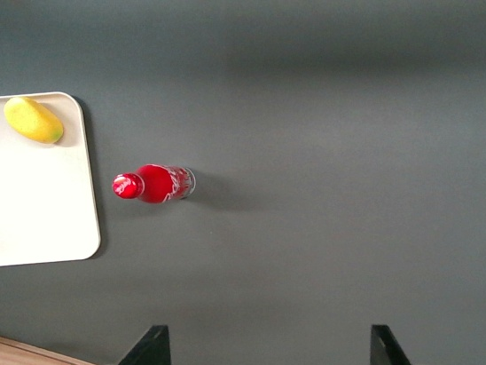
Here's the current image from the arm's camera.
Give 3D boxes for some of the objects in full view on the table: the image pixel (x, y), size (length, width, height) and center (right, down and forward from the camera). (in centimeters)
- red soda bottle: [152, 183]; [4.8, 4.7, 18.3]; [-10.4, 0.2, 47.9] cm

